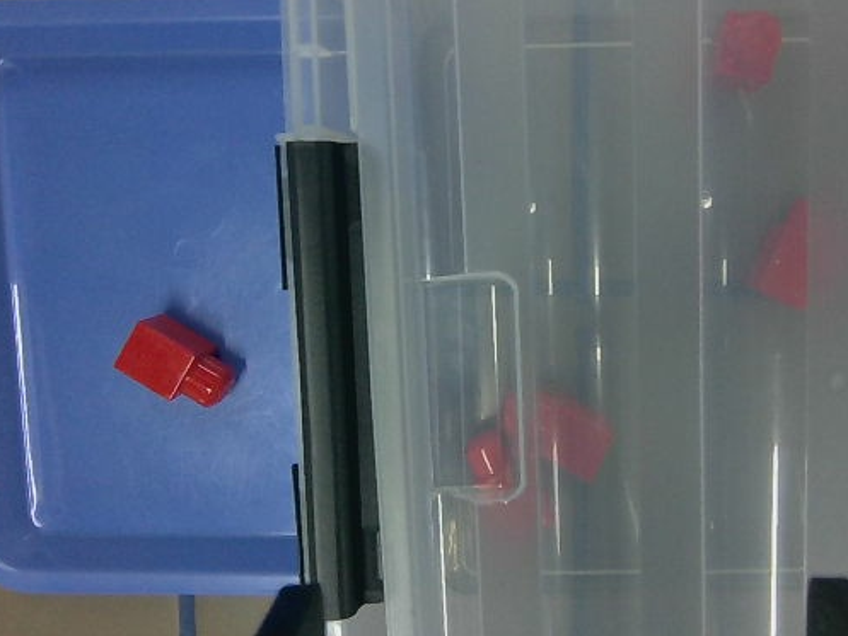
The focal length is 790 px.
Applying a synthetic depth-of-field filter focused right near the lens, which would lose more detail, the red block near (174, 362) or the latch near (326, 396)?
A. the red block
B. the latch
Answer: A. the red block
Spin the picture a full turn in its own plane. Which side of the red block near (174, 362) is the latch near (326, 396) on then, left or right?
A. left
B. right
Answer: B. right
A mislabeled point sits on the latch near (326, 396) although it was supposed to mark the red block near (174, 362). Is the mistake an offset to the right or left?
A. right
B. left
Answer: A. right
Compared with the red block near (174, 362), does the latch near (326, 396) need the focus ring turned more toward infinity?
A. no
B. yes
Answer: A. no
